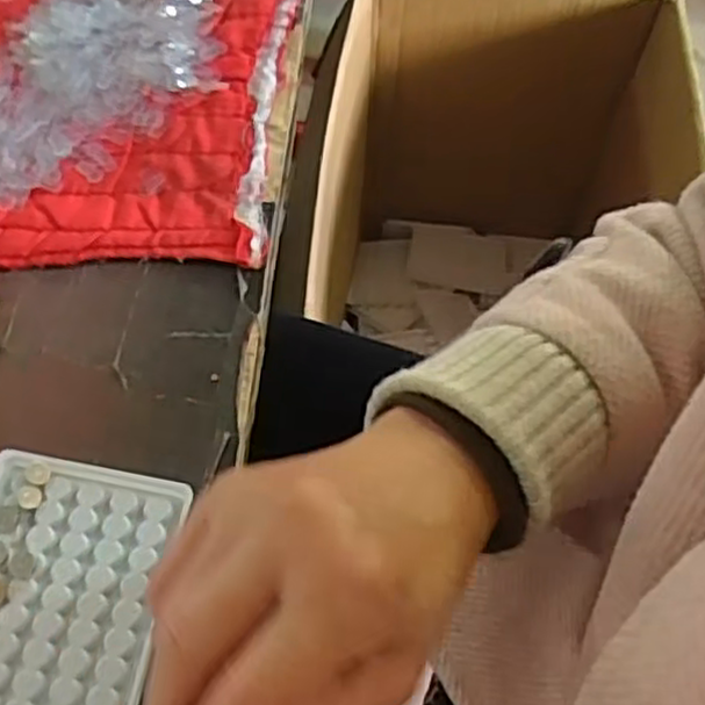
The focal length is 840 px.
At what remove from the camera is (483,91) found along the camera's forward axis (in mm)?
1033

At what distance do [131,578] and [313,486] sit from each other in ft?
0.512

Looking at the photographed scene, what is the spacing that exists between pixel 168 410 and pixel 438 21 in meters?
0.675

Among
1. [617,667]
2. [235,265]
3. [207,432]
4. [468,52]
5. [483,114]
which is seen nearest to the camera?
[617,667]

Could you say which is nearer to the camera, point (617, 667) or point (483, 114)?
point (617, 667)

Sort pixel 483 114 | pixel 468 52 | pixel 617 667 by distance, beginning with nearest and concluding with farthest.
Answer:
pixel 617 667
pixel 468 52
pixel 483 114

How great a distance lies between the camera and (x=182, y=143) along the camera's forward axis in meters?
0.479

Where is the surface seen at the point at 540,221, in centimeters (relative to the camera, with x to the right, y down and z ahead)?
(26.3, -18.7, 122.7)

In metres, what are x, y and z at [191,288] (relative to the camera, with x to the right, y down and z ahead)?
(-0.085, -0.034, 0.435)

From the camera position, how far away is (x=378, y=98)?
102.4cm

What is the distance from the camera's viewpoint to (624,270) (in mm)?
355

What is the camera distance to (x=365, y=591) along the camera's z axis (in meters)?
0.223

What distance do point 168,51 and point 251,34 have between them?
0.053 m

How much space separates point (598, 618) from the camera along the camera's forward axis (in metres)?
0.294

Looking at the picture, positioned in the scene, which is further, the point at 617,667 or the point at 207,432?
the point at 207,432

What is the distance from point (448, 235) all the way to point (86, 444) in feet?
2.984

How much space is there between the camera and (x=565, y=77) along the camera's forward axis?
3.337 ft

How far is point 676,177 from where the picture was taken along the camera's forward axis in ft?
3.743

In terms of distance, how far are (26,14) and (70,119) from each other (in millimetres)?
102

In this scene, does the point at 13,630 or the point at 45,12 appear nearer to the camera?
the point at 13,630

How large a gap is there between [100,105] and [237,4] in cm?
11.9

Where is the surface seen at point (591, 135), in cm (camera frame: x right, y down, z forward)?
(30.2, -27.8, 111.2)

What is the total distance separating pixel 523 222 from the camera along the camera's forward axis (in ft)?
4.033
